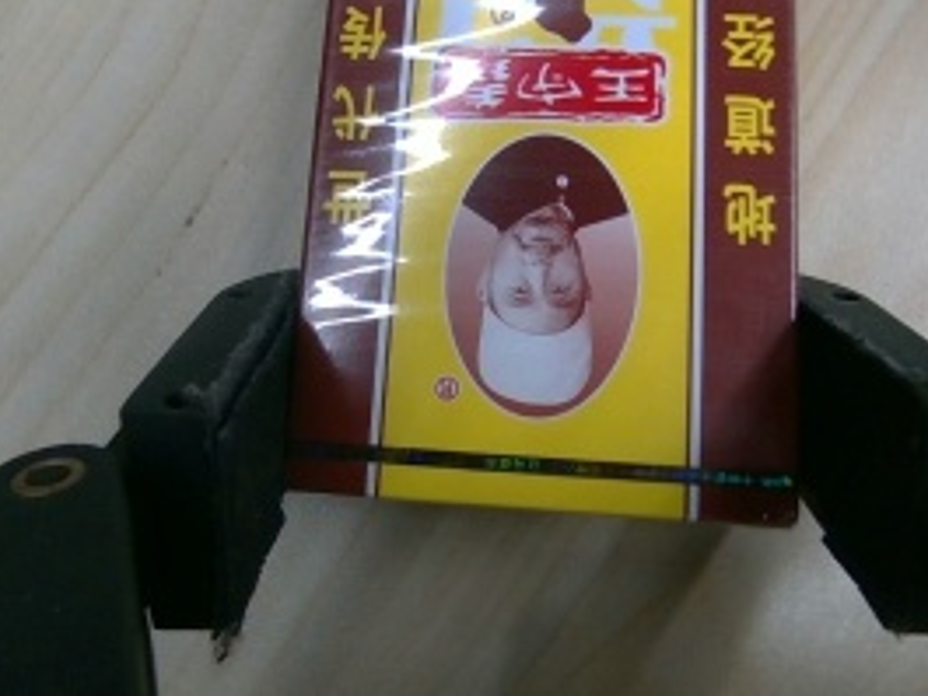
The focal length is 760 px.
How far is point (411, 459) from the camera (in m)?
0.08
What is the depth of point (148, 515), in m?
0.07
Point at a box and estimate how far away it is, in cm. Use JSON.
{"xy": [544, 354], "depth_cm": 8.4}
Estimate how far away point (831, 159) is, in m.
0.11
